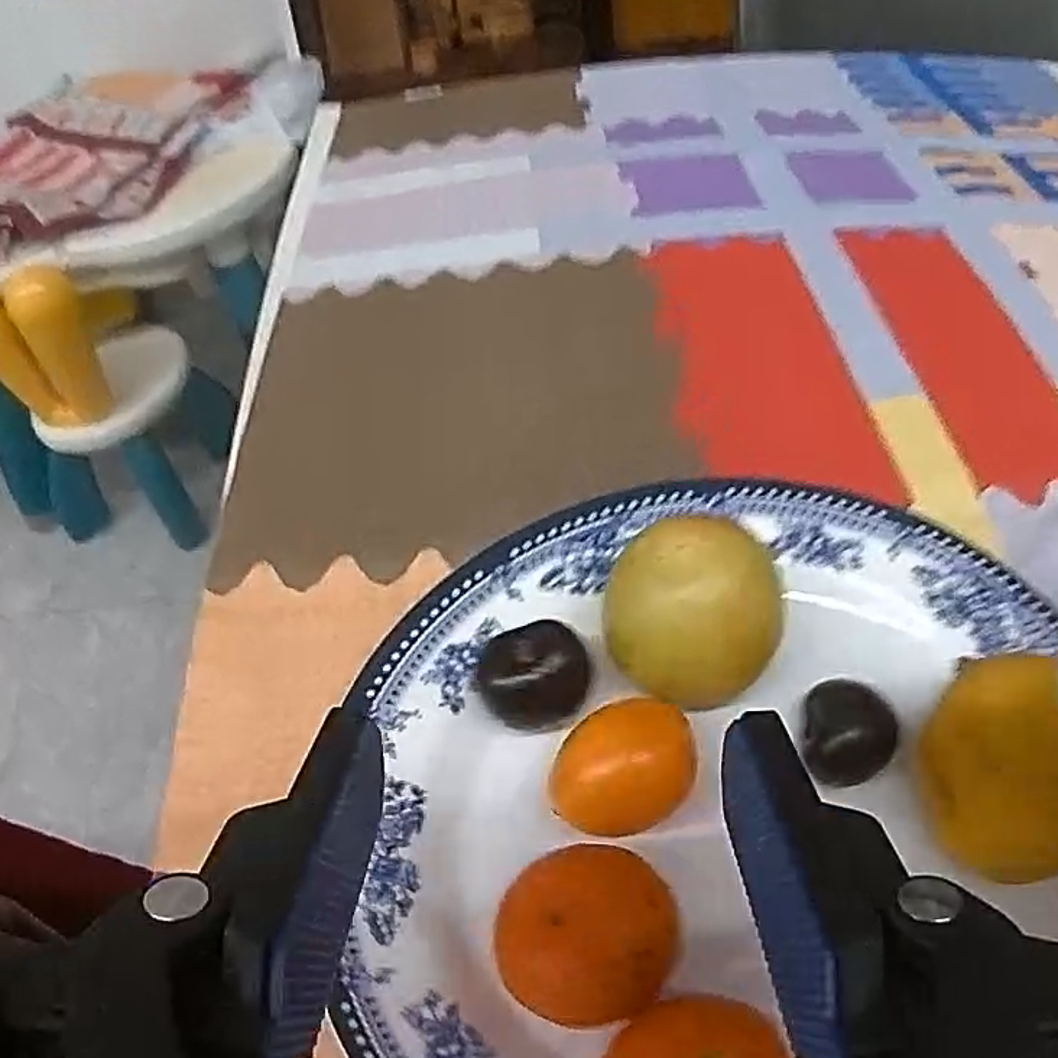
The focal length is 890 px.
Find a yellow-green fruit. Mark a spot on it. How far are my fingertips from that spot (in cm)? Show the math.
Where the fingertips would meet: pixel (550, 739), depth ≈ 13.1 cm
Yellow-green fruit: pixel (691, 610), depth ≈ 21.2 cm
Forward = object depth - fingertip depth = 21.2 - 13.1 = 8.1 cm
Right of the fingertips ≈ 3.4 cm
Down from the fingertips ≈ -1.0 cm
Distance = sqrt(forward^2 + right^2 + down^2) = sqrt(8.1^2 + 3.4^2 + (-1.0)^2) = 8.8 cm
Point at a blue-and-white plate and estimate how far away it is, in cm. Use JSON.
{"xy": [418, 680], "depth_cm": 23.9}
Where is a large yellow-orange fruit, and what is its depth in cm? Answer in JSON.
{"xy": [1019, 769], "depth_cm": 16.9}
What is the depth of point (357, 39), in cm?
116.8
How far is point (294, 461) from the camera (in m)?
0.322
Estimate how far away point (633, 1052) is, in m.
0.152
